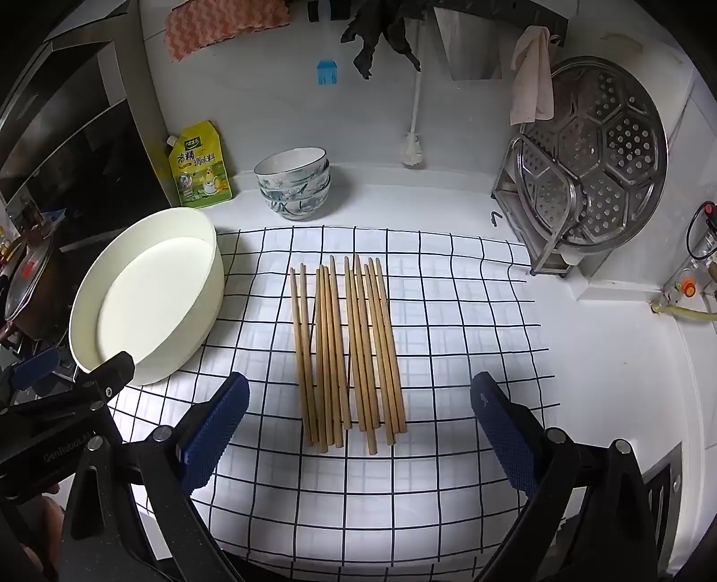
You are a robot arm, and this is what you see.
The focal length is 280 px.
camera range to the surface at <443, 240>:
14.7 in.
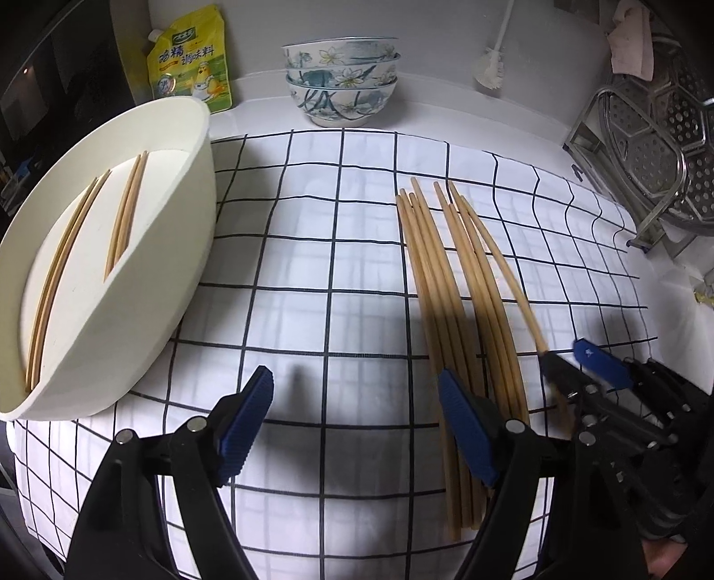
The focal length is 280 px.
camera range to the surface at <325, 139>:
8.3 in.
